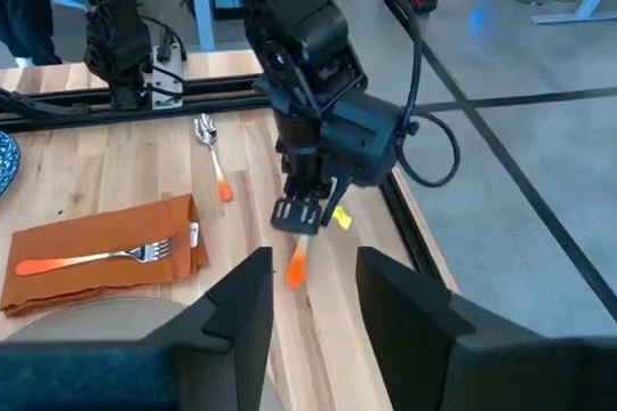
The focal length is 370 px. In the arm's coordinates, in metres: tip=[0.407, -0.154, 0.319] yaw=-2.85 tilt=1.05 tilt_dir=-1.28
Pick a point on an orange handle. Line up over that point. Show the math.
Orange handle: at (296, 271)
Going straight down, the gripper lands: below the picture
Offset right in the picture ≈ 0.013 m
Offset up in the picture ≈ 0.166 m
Picture right, in the arm's axes = (cos(yaw), sin(yaw)) = (cos(-2.85), sin(-2.85)) = (-0.958, -0.287)
Picture up, in the arm's axes = (-sin(yaw), cos(yaw)) = (0.287, -0.958)
Move = offset right × picture right + offset up × picture up = 0.013 × (-0.958, -0.287) + 0.166 × (0.287, -0.958) = (0.035, -0.163) m
Goal = tip + move = (0.407, -0.154) + (0.035, -0.163) = (0.442, -0.317) m
Length of the move = √(0.035² + (-0.163)²) = 0.167 m
Lined up to begin with (within 0.02 m)? 0.167 ≥ 0.02, so no
